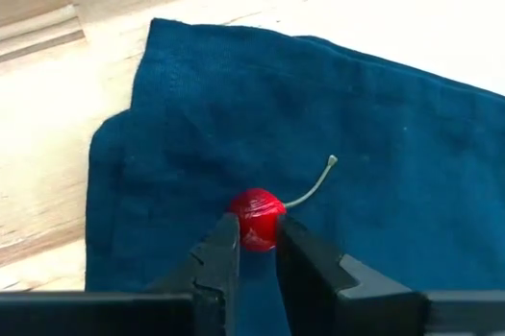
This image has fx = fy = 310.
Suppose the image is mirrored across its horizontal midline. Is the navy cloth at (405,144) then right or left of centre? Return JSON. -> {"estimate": "right"}
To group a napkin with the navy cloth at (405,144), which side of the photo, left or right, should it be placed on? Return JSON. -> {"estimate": "right"}
